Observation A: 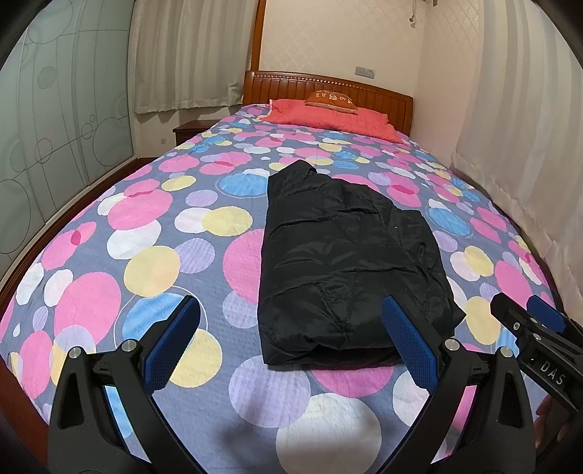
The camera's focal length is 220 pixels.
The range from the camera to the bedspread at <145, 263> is 30.8 centimetres.
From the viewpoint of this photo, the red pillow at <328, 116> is 128.0 centimetres away.
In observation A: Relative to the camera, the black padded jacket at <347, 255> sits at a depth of 24.4 centimetres.
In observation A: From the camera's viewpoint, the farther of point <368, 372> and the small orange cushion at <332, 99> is the small orange cushion at <332, 99>.
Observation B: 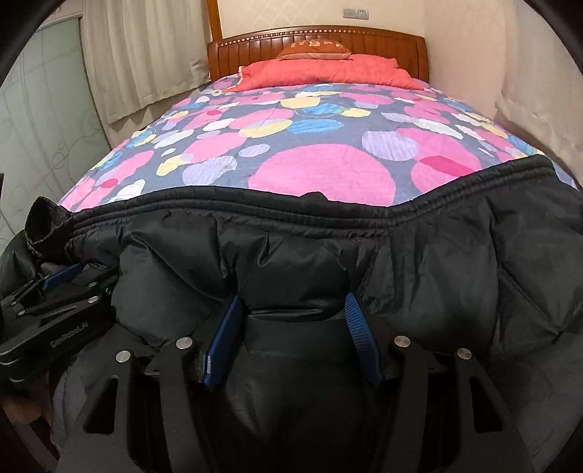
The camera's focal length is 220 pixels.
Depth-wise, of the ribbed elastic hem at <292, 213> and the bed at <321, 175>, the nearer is the ribbed elastic hem.
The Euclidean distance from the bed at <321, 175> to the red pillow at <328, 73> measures 87.5 centimetres.
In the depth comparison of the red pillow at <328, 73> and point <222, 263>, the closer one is point <222, 263>.
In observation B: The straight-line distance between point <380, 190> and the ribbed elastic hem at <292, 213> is 11.0 centimetres.
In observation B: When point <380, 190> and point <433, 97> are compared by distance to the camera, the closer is point <380, 190>.
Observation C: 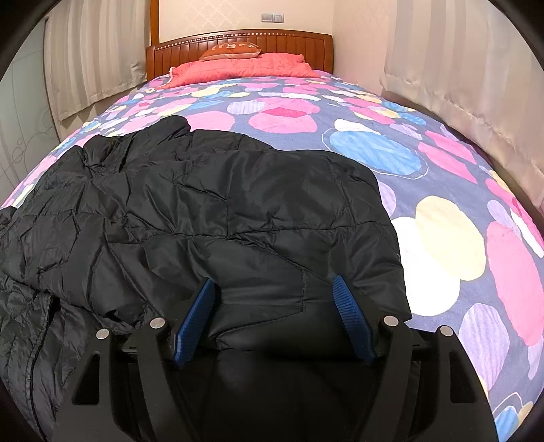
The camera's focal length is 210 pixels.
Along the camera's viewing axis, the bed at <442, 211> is 17.7 centimetres out.
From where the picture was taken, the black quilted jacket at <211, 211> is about 14.3 centimetres away.
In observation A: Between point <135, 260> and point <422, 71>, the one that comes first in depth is point <135, 260>.
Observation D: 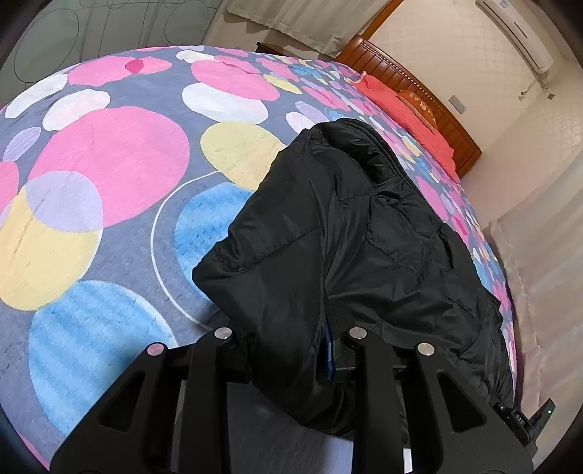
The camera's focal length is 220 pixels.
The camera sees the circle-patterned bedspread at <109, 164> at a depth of 11.3 centimetres.
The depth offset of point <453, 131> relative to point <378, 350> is 127.3 centimetres.
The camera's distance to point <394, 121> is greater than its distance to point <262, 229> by 97.5 centimetres.
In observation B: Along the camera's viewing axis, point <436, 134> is 29.6 centimetres out.
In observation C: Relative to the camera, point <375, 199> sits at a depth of 15.0 centimetres.
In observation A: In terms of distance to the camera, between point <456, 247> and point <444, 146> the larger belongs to point <444, 146>.
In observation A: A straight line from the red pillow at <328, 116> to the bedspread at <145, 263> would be 134.7 centimetres long.
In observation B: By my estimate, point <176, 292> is 12.6 centimetres from the camera.
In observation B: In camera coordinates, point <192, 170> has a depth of 27.2 centimetres.
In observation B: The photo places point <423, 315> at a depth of 10.6 centimetres.
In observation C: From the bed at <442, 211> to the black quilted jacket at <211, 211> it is 23.7 centimetres.
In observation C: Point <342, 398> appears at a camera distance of 7.2 centimetres.
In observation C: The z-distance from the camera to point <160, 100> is 58.5 centimetres.
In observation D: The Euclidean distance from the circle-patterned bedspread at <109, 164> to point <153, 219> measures 6.1 centimetres.
